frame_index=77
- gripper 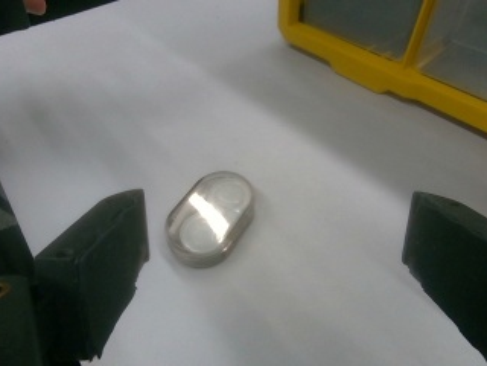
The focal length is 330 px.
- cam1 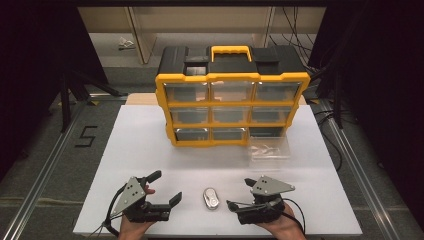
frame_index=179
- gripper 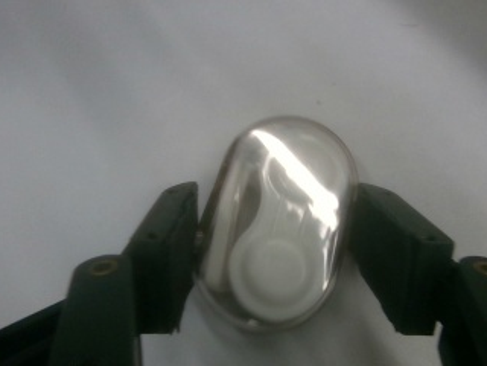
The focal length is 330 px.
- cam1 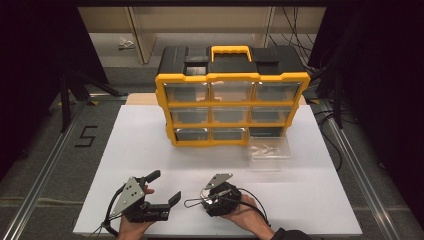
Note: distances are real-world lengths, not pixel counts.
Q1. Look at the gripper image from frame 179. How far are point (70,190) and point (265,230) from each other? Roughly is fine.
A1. Roughly 77 millimeters.

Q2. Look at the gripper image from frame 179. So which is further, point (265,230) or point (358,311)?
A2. Point (358,311) is further.

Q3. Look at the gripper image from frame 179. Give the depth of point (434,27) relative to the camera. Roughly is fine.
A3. 138 millimeters from the camera.

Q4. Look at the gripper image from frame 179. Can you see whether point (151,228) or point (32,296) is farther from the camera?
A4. I'd go with point (32,296).

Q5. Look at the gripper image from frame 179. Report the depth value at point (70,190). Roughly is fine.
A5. Close to 117 millimeters.

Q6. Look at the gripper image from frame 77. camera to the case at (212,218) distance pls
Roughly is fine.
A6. I'd estimate 193 millimeters.

